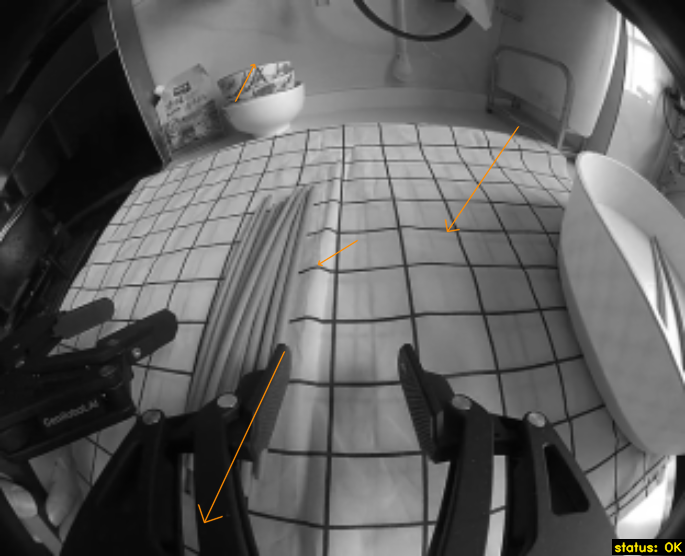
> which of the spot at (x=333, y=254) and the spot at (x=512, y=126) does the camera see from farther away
spot at (x=512, y=126)
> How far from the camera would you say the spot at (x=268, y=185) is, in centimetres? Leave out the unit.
25.7
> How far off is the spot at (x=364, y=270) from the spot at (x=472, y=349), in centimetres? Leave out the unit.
8.7
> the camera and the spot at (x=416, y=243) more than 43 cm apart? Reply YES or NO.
NO
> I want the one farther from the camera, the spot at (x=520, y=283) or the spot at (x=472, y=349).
spot at (x=520, y=283)
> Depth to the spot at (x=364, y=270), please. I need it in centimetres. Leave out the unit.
17.7
